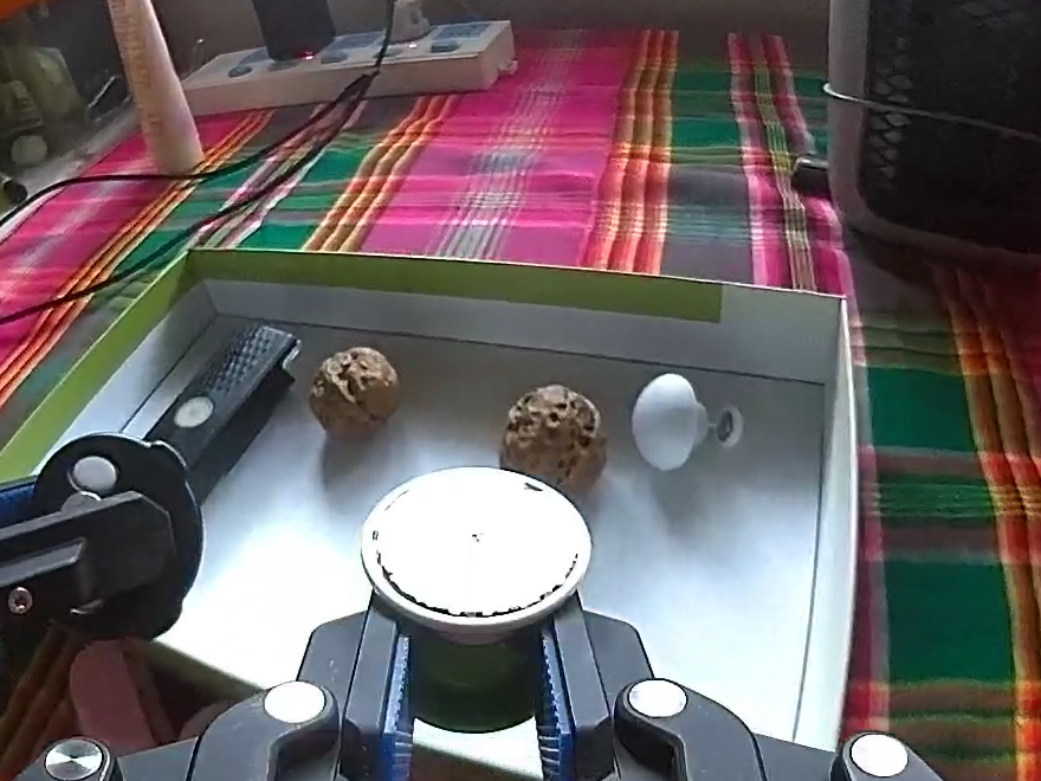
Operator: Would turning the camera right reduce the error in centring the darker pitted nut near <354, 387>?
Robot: no
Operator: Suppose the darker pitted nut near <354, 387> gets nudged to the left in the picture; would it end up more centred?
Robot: no
